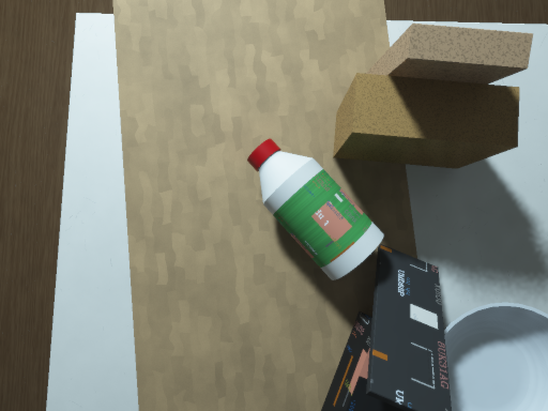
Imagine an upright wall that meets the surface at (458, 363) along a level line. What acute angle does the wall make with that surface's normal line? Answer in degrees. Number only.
0
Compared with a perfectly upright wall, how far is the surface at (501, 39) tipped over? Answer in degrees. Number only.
79
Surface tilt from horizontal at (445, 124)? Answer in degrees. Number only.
0
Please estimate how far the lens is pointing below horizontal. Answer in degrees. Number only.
85
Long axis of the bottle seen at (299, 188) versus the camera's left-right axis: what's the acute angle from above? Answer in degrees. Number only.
48
